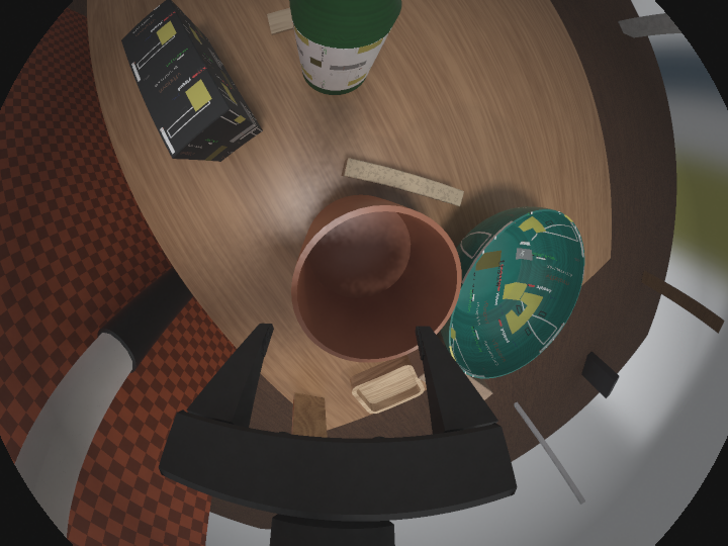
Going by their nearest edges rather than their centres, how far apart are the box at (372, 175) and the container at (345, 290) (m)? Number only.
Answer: 0.012
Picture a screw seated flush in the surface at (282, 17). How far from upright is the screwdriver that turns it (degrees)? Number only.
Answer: 0
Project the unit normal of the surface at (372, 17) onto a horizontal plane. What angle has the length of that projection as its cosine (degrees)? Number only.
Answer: 31
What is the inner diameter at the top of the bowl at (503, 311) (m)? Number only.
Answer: 0.195
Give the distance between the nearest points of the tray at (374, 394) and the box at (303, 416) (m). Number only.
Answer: 0.049
